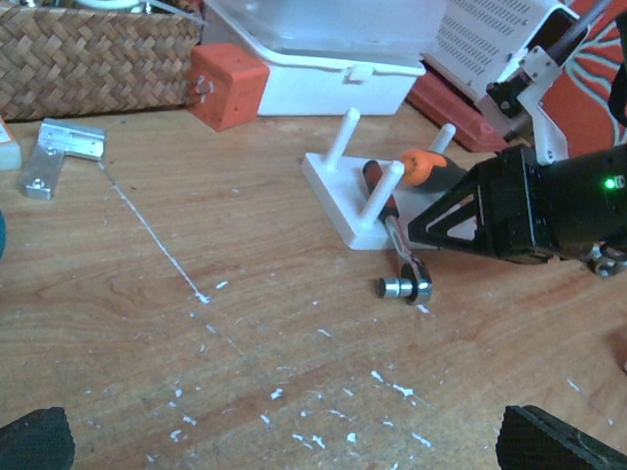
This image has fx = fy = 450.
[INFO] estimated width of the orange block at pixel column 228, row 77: 7.3 cm.
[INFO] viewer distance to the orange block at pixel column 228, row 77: 40.3 cm.
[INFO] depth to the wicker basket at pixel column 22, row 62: 31.2 cm.
